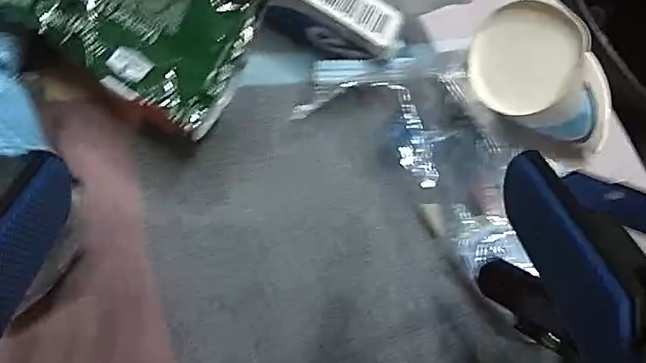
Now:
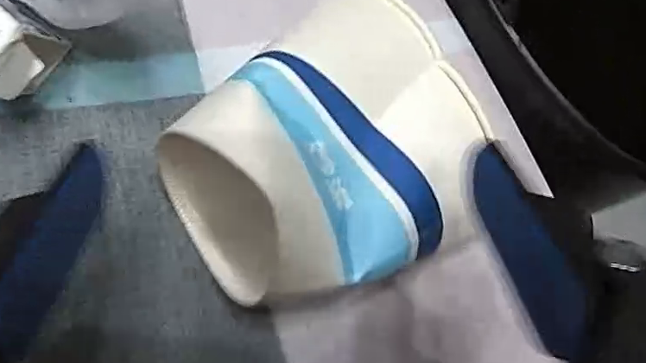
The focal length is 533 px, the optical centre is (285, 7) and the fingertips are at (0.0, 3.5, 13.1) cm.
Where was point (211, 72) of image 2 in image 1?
[450, 53]
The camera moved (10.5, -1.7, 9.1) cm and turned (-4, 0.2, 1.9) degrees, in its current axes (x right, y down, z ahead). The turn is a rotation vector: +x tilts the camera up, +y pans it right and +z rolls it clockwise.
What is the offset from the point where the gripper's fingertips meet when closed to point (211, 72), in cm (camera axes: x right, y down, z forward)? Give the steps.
Same point in image 1: (450, 53)
Lens distortion: small
Corrected for the turn = (450, 53) rotated by (4, -0.2, -1.9) degrees = (448, 10)
Disparity in x = 448 - 211 = 237 px
Pixels from centre = 448 - 285 = 163 px
Depth = (focal length * move right - pixels from centre * move ahead) / disparity = (533 * 10.5 - 163 * 9.1) / 237 = (5596.5 - 1483.3) / 237 = 4113.2 / 237 = 17.4 cm
Right of the camera = (x - centre x) * depth / focal length = (211 - 285) * 17.4 / 533 = -2.4 cm
Down from the camera = (y - centre y) * depth / focal length = (72 - 7) * 17.4 / 533 = 2.1 cm
From the fingertips = (right, down, depth) - fingertips = (-2.4, 2.1, 17.4) - (0.0, 3.5, 13.1) = (-2.4, -1.4, 4.3) cm
Would closing now pinch that exact spot? no
